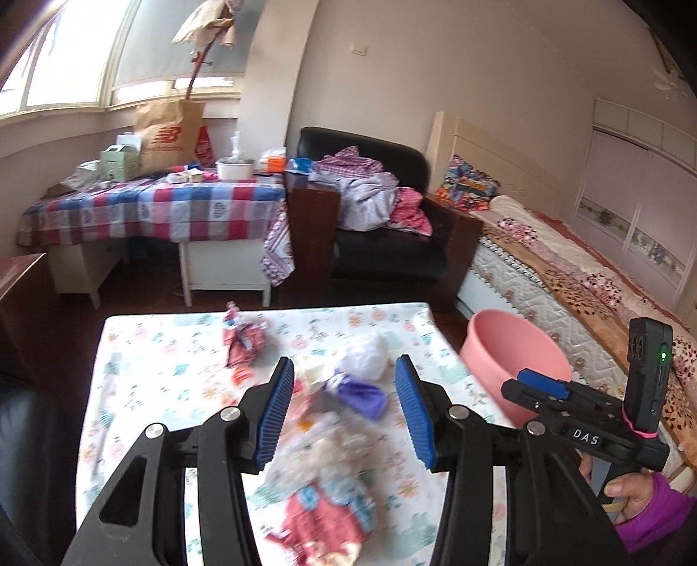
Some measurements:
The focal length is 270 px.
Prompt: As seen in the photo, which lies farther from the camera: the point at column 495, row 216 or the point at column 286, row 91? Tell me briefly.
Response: Farther: the point at column 495, row 216

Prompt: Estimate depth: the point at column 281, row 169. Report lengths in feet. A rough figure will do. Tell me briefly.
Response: Close to 4 feet.

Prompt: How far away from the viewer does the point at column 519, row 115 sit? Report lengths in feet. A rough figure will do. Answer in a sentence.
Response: Its depth is about 5 feet.

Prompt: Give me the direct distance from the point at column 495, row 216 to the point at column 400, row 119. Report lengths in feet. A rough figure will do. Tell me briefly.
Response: Roughly 3 feet.

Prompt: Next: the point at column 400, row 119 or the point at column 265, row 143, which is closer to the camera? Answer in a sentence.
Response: That's the point at column 265, row 143.

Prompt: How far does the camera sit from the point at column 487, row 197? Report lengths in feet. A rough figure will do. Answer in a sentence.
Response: I'd say 5 feet.

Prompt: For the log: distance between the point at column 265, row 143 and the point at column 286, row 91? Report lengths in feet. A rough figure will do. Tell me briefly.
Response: Estimated: 1 foot.

